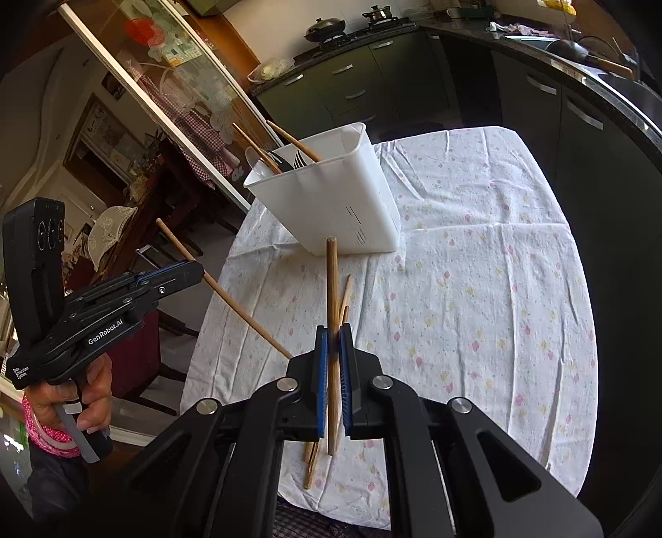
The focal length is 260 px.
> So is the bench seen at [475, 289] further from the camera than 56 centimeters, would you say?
nope
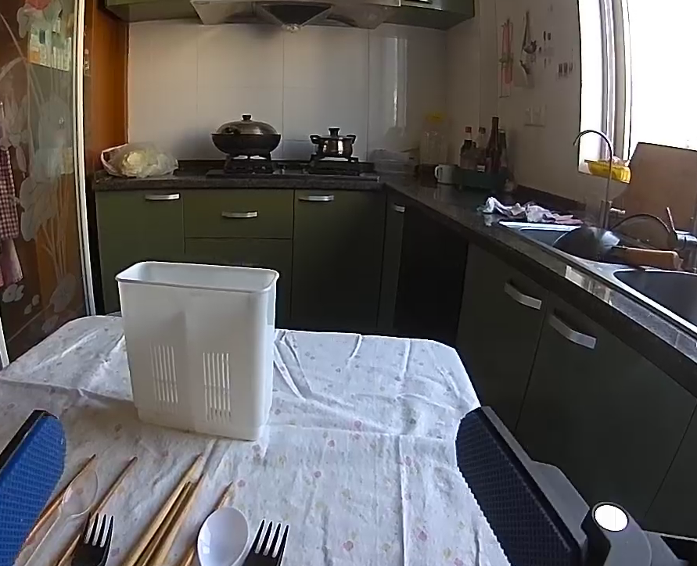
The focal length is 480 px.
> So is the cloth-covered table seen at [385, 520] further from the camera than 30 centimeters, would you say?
yep
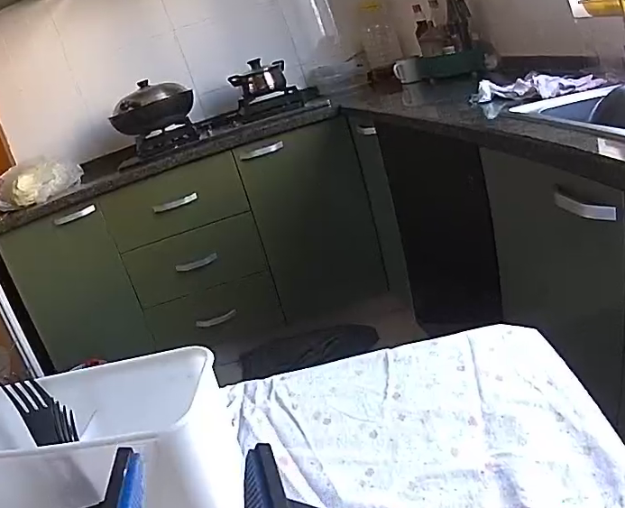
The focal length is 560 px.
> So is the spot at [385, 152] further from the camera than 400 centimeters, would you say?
nope
